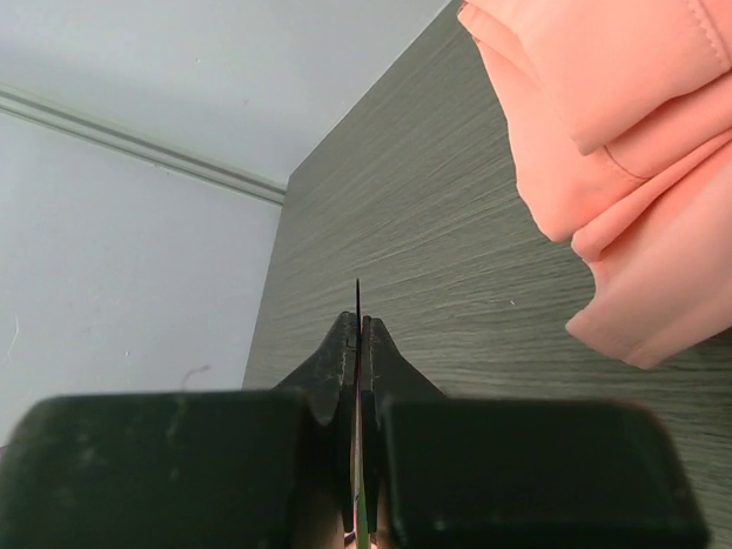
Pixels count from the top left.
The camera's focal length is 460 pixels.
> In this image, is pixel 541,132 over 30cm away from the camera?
No.
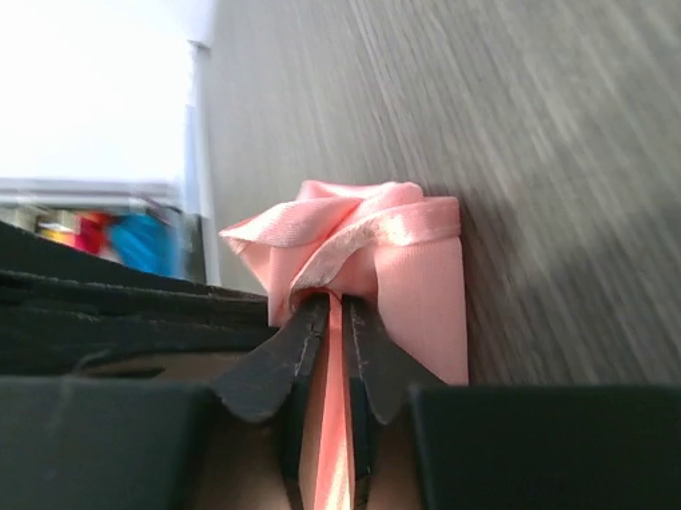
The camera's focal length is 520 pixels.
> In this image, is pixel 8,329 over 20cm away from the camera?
No.
